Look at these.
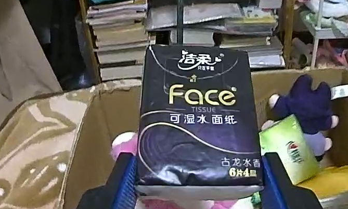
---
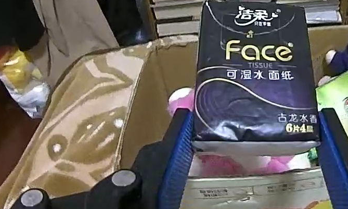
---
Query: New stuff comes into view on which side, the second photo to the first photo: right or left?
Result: right
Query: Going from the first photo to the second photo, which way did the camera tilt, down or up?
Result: down
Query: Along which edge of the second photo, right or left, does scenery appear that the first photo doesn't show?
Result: left
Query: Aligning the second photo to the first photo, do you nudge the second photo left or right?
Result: left
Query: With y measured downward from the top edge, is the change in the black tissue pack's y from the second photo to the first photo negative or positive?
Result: positive
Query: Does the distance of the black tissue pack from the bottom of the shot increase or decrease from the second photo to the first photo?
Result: decrease
